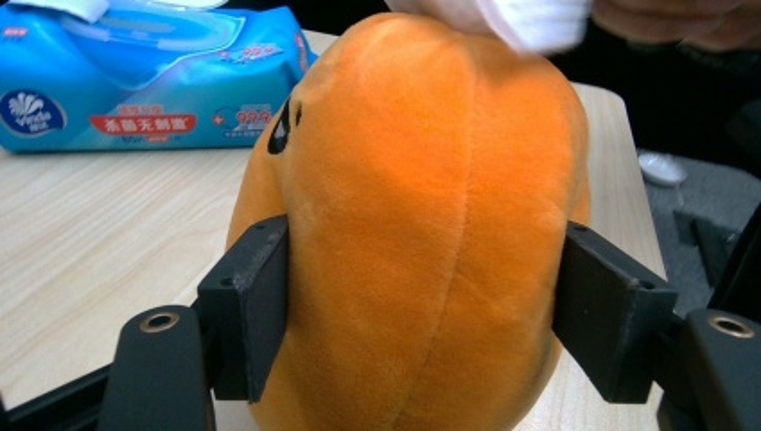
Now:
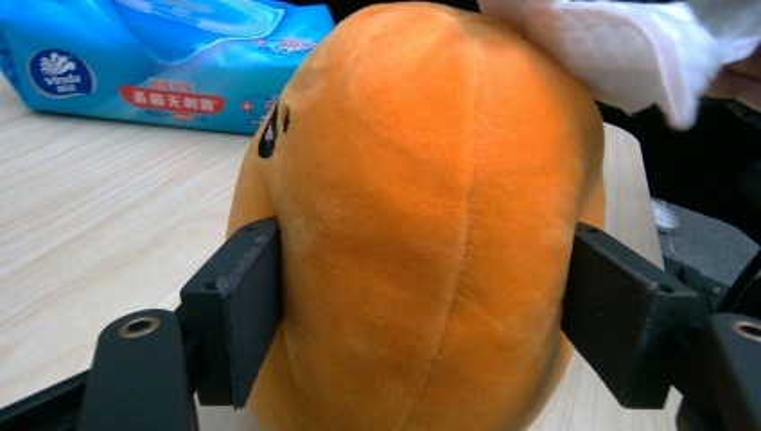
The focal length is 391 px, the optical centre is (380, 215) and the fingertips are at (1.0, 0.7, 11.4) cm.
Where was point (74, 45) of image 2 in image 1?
[40, 83]
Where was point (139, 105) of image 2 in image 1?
[112, 133]
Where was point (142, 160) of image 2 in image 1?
[122, 187]
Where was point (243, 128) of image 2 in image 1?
[218, 142]
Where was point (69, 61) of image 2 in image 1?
[36, 100]
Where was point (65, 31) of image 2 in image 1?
[29, 70]
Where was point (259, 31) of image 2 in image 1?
[221, 43]
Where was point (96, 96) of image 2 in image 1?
[68, 130]
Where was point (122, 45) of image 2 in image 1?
[85, 77]
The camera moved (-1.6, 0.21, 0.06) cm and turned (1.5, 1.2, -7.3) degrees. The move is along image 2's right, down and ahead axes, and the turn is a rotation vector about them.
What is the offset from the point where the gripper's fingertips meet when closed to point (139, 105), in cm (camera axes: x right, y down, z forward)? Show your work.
Same point in image 1: (112, 133)
Lens distortion: small
Corrected for the turn = (112, 133) rotated by (-1.5, -1.2, 7.3) degrees = (114, 108)
Parallax in x = 114 - 139 = -25 px
Pixels from centre = 114 - 380 = -266 px
Depth = (focal length · move right - pixels from centre · move ahead) / parallax = (391 · (-1.6) - (-266) · 0.06) / (-25) = (-625.6 - (-15.96)) / (-25) = -609.64 / (-25) = 24.4 cm
Right of the camera ≈ -15.2 cm
Down from the camera ≈ -7.0 cm
Offset = (right, down, depth) - fingertips = (-15.2, -7.0, 24.4) - (1.0, 0.7, 11.4) = (-16.2, -7.7, 13.0) cm
Between the fingers? no
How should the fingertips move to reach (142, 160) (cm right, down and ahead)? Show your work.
Same point in image 1: (122, 187)
Lens distortion: small
Corrected for the turn = (122, 187) rotated by (-1.5, -1.2, 7.3) degrees = (116, 163)
Parallax in x = 116 - 142 = -26 px
Pixels from centre = 116 - 380 = -264 px
Depth = (focal length · move right - pixels from centre · move ahead) / parallax = (391 · (-1.6) - (-264) · 0.06) / (-26) = (-625.6 - (-15.84)) / (-26) = -609.76 / (-26) = 23.5 cm
Right of the camera = (x - centre x) · depth / focal length = (142 - 380) · 23.5 / 391 = -14.3 cm
Down from the camera = (y - centre y) · depth / focal length = (160 - 215) · 23.5 / 391 = -3.3 cm
Offset = (right, down, depth) - fingertips = (-14.3, -3.3, 23.5) - (1.0, 0.7, 11.4) = (-15.3, -4.0, 12.1) cm
Between the fingers? no
